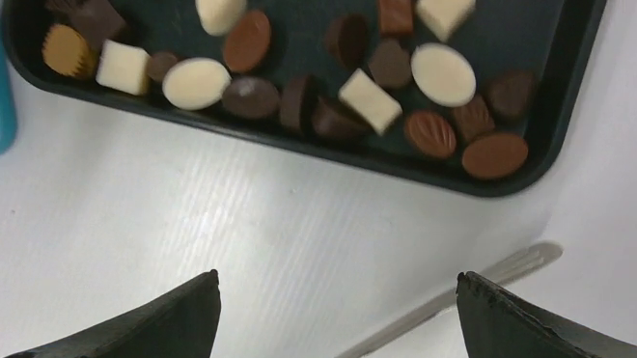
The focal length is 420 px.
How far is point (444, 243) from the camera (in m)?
0.26
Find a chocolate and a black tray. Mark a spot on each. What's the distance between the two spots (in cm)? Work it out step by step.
Chocolate: at (248, 41), depth ≈ 24.5 cm
Black tray: at (532, 34), depth ≈ 24.2 cm
Gap in the image plane ≈ 16.7 cm
Depth gap = 24.5 − 24.2 = 0.3 cm
Distance = √(gap in the image plane² + depth gap²) = √(16.7² + 0.3²) = 16.7 cm
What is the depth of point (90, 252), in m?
0.29
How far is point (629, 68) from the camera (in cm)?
23.9
